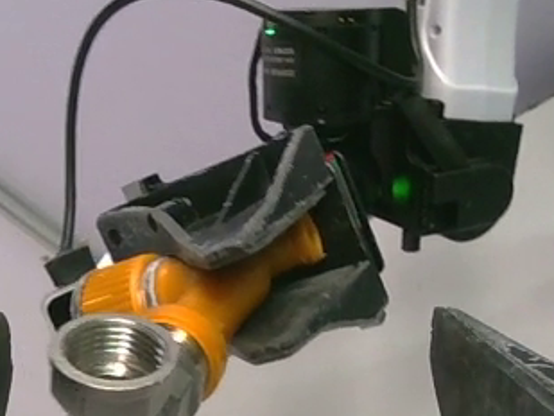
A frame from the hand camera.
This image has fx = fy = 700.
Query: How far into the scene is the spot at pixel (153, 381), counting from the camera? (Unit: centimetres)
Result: 13.0 centimetres
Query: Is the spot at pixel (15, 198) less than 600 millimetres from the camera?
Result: no
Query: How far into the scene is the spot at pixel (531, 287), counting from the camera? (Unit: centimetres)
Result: 64.3 centimetres
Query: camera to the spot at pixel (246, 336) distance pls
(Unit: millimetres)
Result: 200 millimetres
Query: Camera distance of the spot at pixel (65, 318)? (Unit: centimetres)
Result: 30.6 centimetres
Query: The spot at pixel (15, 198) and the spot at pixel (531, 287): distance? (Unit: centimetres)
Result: 70.5 centimetres
